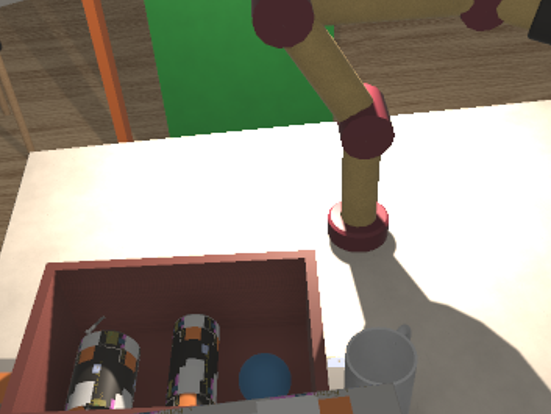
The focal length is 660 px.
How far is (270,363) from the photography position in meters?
0.686

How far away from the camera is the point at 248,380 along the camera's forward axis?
2.232 feet

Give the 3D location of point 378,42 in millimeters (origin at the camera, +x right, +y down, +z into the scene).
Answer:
(444, -706, 2865)

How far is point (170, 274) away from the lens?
0.725 metres

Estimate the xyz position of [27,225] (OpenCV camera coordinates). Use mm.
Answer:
(-365, 28, 954)

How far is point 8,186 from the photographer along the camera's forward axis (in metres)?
2.241

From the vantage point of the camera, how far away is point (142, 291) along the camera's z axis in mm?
743

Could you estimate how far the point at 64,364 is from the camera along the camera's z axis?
731 mm

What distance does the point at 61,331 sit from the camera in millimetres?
727

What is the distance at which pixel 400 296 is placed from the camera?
0.823 m

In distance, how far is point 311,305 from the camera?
663mm
